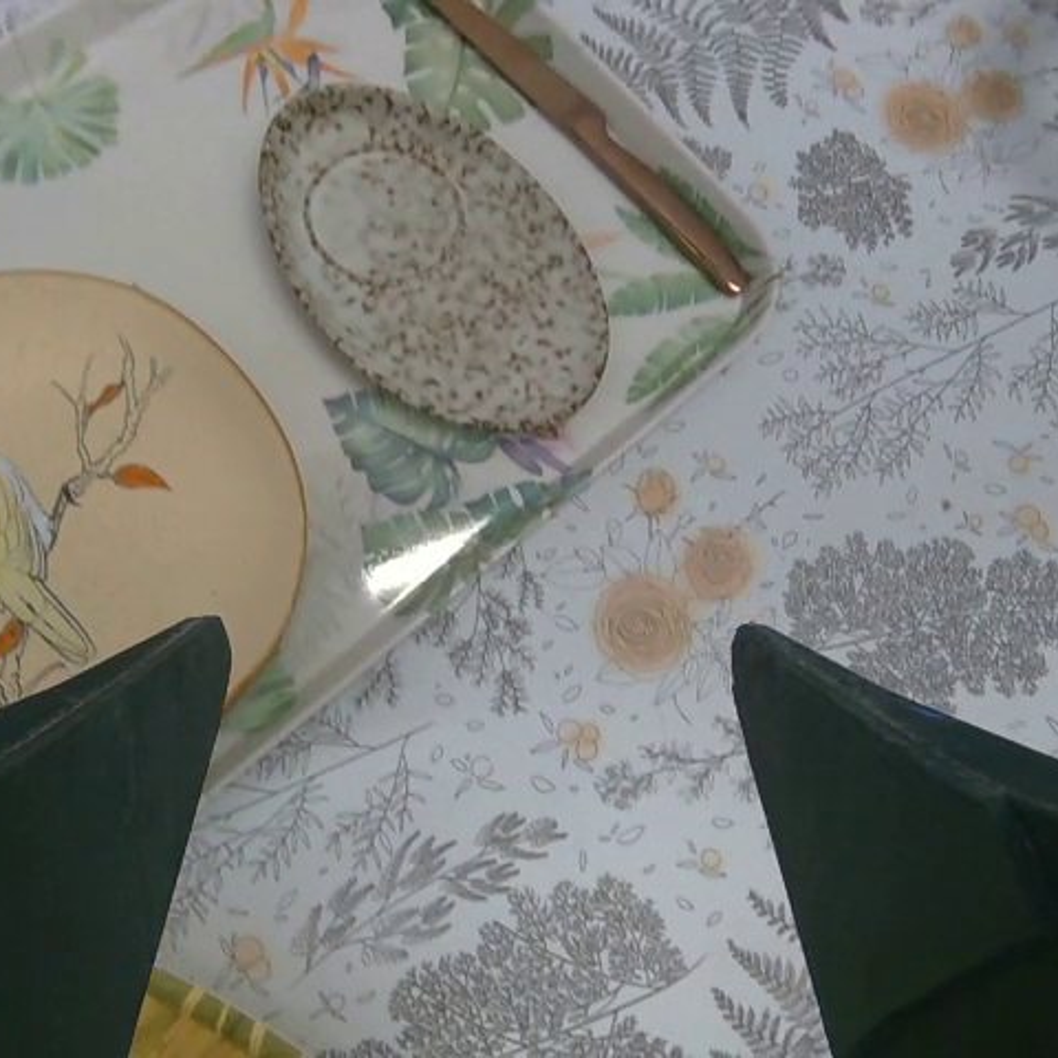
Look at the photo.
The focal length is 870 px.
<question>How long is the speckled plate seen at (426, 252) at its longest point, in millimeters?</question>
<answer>End to end, the speckled plate seen at (426, 252) spans about 175 mm.</answer>
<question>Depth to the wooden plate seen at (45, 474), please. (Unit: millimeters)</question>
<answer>In camera coordinates, the wooden plate seen at (45, 474) has a depth of 326 mm.</answer>
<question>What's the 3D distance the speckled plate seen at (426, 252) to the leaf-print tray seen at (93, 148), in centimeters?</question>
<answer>The straight-line distance between the speckled plate seen at (426, 252) and the leaf-print tray seen at (93, 148) is 15.3 cm.</answer>
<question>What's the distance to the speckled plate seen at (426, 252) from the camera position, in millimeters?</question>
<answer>Seen from the camera, the speckled plate seen at (426, 252) lies at a depth of 364 mm.</answer>
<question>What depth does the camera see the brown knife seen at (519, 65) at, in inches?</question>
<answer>The estimated depth of the brown knife seen at (519, 65) from the camera is 15.6 in.</answer>
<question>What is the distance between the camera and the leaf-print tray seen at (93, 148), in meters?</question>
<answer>Along the camera's viewing axis, the leaf-print tray seen at (93, 148) is 0.370 m out.</answer>
